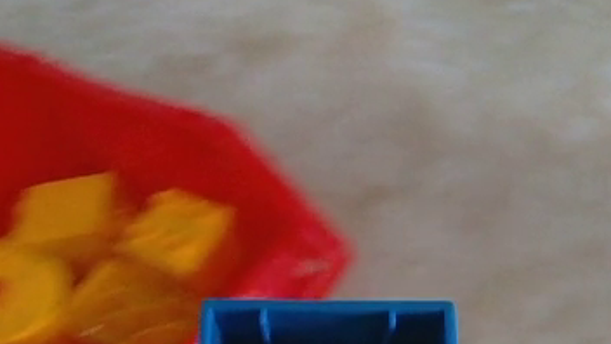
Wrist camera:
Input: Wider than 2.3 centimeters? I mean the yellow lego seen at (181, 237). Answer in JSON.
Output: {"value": true}
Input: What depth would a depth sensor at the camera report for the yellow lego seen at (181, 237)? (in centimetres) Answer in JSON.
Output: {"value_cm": 25.4}
